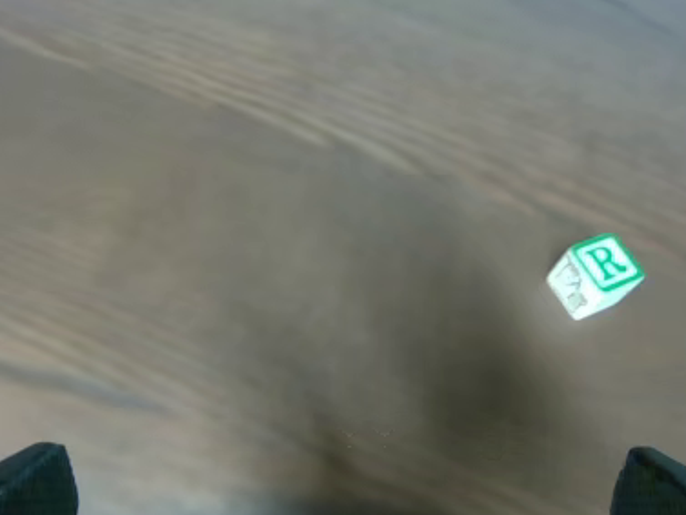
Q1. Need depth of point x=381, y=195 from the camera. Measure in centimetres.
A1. Roughly 34.4 cm

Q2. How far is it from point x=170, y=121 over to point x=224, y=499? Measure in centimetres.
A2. Roughly 22.1 cm

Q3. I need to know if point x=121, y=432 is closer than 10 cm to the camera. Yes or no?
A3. No

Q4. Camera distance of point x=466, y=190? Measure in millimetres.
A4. Roughly 353 mm

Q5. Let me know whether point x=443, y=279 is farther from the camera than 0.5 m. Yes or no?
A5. No

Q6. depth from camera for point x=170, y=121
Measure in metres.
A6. Roughly 0.357 m

